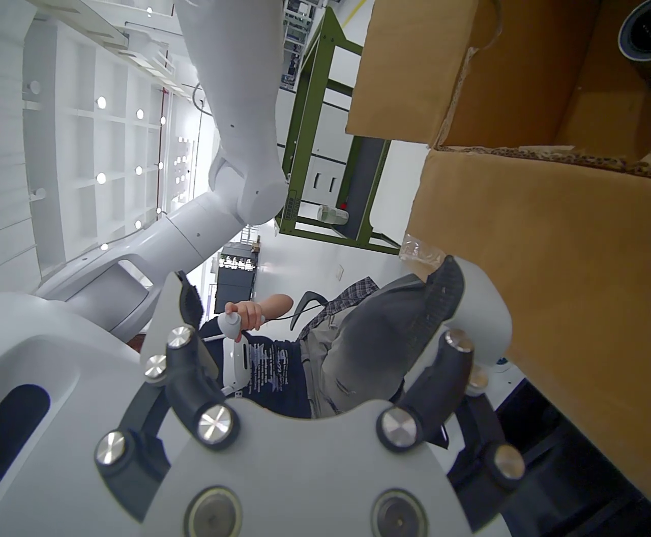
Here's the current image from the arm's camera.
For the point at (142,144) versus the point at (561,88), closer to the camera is the point at (561,88).
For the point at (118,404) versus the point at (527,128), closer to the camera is the point at (118,404).
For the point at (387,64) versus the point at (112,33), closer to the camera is the point at (387,64).
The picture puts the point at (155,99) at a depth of 232.3 inches.
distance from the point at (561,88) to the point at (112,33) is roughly 255.6 inches
